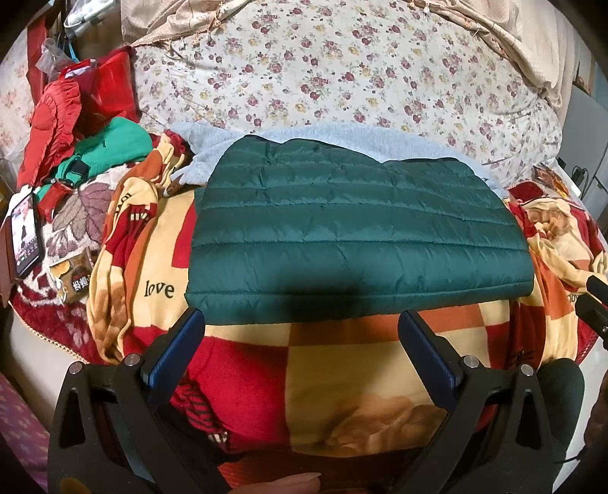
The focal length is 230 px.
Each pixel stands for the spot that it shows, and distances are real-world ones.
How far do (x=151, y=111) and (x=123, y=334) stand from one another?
0.61m

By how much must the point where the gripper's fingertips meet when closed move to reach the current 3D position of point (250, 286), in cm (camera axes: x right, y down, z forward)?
(-4.2, -0.3, 6.1)

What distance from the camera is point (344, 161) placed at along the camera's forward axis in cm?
28.3

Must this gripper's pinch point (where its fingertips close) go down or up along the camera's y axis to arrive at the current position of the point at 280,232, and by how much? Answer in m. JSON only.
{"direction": "up", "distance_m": 0.049}

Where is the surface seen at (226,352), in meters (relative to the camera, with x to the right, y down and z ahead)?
(-0.077, 0.105, 0.215)

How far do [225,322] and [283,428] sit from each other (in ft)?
0.43

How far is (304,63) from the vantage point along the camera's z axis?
44.4 centimetres

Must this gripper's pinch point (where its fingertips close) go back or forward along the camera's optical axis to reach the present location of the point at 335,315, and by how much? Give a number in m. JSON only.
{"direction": "forward", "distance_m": 0.077}

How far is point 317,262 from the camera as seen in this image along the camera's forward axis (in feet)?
0.62

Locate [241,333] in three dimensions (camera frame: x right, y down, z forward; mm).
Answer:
(-61, 87, 227)

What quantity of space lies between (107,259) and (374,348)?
0.38 meters

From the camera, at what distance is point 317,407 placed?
19.8cm

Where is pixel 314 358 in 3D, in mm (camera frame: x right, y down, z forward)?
(14, 111, 218)

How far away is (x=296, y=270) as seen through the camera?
18.9 centimetres

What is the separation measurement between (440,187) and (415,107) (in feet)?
1.13

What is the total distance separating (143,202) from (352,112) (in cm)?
48.5

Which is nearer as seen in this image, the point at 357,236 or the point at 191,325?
the point at 191,325

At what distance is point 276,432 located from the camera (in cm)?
19.5

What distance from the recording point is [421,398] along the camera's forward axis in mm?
191

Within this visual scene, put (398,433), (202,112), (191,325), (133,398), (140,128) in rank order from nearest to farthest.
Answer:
(133,398)
(191,325)
(398,433)
(140,128)
(202,112)

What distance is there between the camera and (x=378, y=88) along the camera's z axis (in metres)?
0.46

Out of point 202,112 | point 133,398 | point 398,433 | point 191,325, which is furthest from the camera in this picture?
point 202,112

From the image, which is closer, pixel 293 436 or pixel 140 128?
pixel 293 436

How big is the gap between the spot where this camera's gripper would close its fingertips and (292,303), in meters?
0.07

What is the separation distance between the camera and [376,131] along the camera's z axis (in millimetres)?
460

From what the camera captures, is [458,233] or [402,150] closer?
[458,233]

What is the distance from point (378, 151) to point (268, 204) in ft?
1.17
